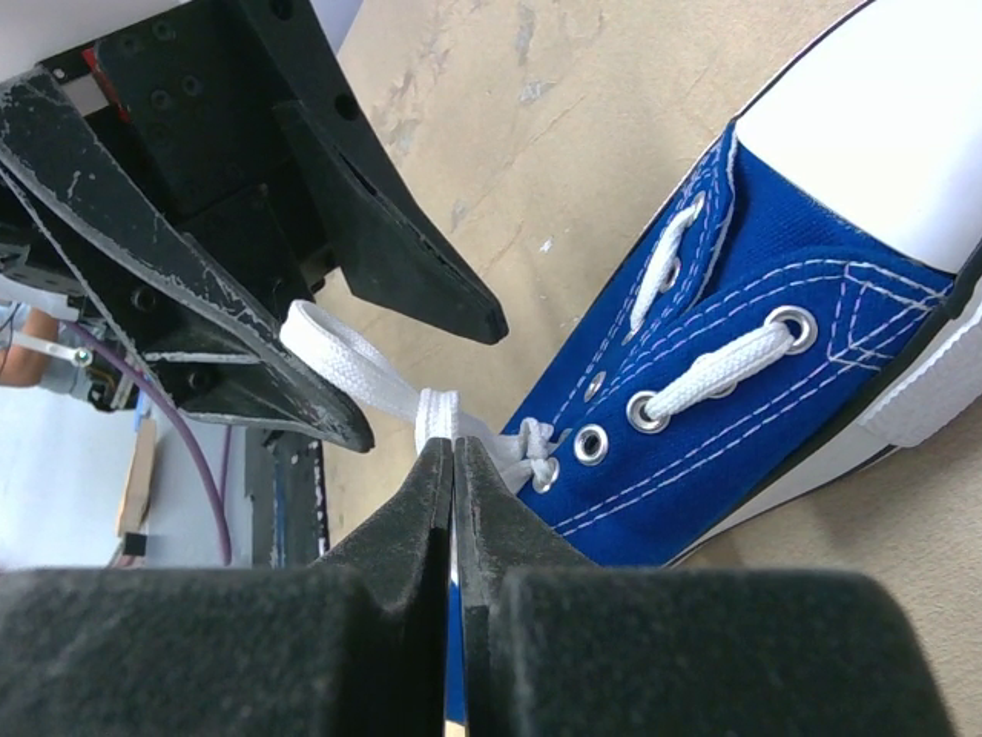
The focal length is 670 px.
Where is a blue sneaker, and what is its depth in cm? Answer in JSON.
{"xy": [858, 257], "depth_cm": 12.2}
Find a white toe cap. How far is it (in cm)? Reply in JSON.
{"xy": [898, 122], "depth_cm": 12.3}
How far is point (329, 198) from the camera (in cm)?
20.5
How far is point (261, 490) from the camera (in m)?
0.504
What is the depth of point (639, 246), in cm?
19.4
